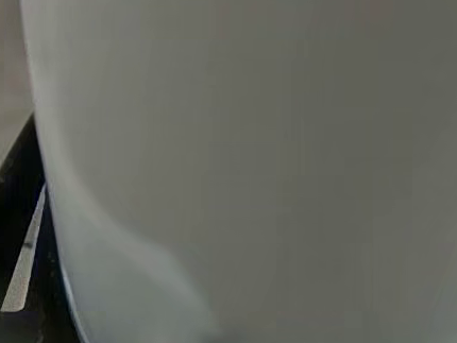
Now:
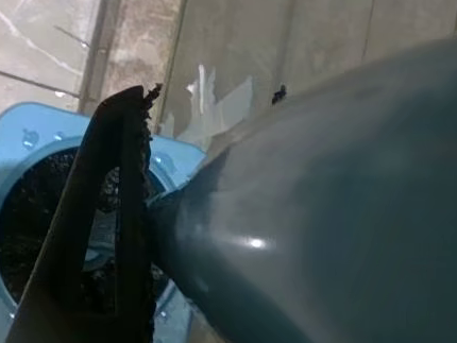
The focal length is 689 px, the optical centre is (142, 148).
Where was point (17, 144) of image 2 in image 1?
moved
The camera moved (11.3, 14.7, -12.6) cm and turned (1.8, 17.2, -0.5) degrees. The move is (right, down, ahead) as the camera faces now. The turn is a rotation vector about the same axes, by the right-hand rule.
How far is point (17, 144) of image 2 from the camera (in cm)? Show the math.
In image 1: it moved, so can't triangulate
Estimated depth ≈ 26.2 cm
